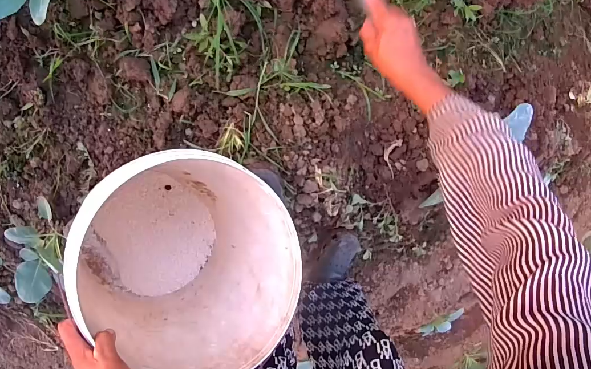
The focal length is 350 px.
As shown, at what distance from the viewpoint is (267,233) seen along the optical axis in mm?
516

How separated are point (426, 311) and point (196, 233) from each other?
821 millimetres

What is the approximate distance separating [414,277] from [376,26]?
82.9cm

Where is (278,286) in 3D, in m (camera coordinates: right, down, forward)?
(-0.025, 0.151, 0.498)

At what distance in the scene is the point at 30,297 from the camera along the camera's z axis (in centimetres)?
58.3

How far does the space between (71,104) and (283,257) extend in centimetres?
52.9

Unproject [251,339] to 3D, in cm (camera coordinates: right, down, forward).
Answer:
(-6.3, 22.7, 47.3)

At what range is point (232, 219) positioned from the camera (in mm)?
585

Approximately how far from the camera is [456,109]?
0.356m

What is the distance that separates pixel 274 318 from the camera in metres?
0.481

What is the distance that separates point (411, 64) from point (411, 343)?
126.5 centimetres

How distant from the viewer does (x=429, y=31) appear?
68.7 centimetres

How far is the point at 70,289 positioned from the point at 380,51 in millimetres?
455

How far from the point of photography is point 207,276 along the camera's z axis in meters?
0.642

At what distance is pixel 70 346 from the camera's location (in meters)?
0.303

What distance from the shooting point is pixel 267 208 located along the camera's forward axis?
0.481m

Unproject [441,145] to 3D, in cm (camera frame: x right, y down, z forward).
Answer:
(16.5, -4.2, 36.9)
